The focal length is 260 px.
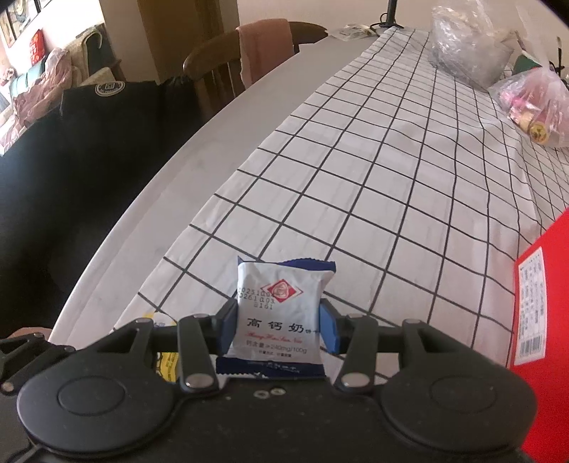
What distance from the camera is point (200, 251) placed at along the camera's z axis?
0.705 ft

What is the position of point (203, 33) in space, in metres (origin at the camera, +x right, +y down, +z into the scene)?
(-0.701, -1.921, 1.794)

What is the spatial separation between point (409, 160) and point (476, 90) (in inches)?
15.87

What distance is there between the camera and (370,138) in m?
0.28

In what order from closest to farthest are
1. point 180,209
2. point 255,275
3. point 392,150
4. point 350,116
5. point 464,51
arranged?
1. point 255,275
2. point 180,209
3. point 392,150
4. point 350,116
5. point 464,51

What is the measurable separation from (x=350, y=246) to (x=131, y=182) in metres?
0.47

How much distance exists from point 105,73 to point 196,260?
5.541 ft

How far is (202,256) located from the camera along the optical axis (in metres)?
0.21

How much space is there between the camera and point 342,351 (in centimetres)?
9.6

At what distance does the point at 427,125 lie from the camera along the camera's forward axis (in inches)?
11.83

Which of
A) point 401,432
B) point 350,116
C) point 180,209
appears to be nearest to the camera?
point 401,432

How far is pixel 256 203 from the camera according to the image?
238mm

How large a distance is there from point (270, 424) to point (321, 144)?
0.28 metres

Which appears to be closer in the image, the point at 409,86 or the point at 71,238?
the point at 409,86

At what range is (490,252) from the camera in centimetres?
19.7

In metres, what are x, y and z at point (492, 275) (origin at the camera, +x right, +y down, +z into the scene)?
(0.195, 0.030, 0.185)

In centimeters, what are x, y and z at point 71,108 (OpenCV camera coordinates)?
(-45.5, -29.2, 38.5)

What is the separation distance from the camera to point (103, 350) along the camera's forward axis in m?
0.07

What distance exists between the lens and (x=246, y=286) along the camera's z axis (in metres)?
0.14

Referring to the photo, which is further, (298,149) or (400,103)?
(400,103)

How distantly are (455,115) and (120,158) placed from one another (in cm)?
63.0

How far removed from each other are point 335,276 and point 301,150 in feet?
0.48

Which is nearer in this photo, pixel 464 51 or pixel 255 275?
pixel 255 275
